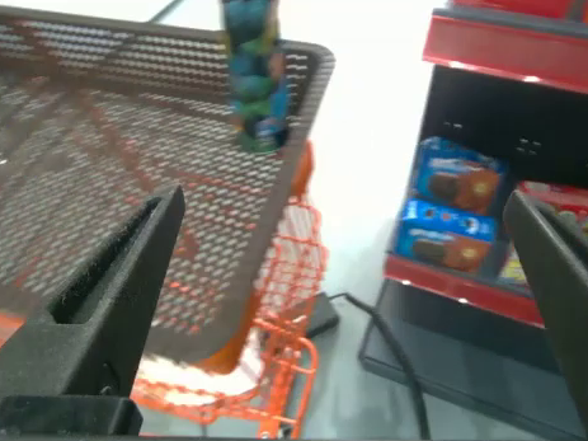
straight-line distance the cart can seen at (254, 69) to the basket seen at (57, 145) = 254 mm.
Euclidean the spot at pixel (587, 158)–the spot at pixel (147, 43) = 647 mm.
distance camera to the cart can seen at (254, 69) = 358 mm.
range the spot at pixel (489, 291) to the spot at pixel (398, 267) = 146 mm.
